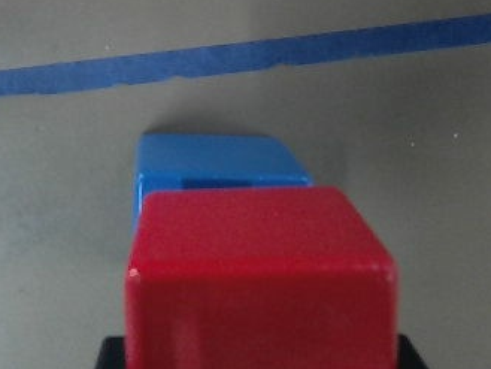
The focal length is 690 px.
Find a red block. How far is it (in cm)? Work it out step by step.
Position in the image: (261, 290)
Edge pixels: (127, 333), (396, 333)
Apparent span = 396 − 127 = 269 px
Physical span ≈ 4.9 cm
Distance from the camera = focal length × physical span / apparent span = 690 × 4.9 / 269 = 12.6 cm
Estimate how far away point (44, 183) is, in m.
0.23
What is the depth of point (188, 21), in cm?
22.7
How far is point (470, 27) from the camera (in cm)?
23.4
